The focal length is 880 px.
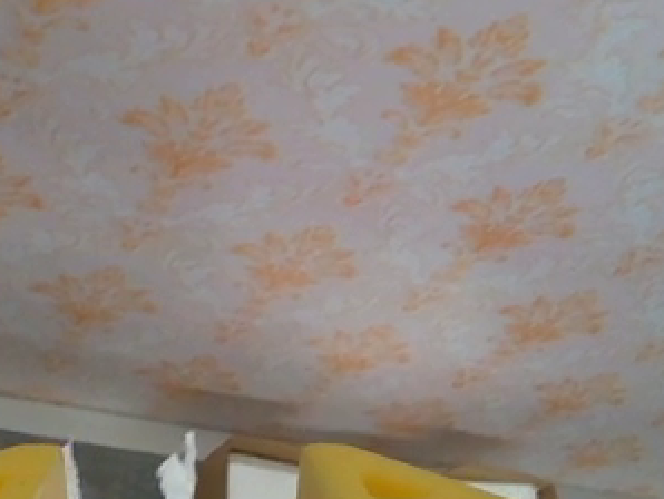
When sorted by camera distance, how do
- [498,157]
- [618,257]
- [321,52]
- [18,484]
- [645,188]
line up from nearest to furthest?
[18,484], [321,52], [498,157], [645,188], [618,257]

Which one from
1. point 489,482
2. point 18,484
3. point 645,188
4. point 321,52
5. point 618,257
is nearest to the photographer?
point 18,484

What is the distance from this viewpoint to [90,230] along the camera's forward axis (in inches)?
14.09

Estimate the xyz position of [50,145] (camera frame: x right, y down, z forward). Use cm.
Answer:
(-10.4, -3.8, 31.2)

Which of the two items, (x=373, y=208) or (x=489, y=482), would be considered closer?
(x=373, y=208)

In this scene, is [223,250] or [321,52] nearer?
[321,52]

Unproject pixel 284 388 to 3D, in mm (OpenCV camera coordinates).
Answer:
(-28, 76, 498)

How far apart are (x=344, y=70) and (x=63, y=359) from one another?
9.44 inches

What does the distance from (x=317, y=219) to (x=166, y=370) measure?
0.151m

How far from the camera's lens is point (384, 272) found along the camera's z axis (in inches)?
16.12

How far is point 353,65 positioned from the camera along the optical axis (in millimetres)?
297

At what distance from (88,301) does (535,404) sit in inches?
10.80

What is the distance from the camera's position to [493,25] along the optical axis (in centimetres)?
29.0

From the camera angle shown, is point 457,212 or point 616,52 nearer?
point 616,52

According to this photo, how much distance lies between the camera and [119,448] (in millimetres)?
479

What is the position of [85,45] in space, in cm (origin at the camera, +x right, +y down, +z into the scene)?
(-8.0, -6.6, 27.4)

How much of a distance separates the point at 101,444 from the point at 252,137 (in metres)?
0.232

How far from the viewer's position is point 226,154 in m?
0.327

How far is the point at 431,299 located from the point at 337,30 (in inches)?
7.15

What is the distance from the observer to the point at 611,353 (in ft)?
1.626

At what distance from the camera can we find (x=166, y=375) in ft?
1.553

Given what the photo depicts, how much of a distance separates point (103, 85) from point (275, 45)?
0.061 metres

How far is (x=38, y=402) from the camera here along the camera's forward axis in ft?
1.551
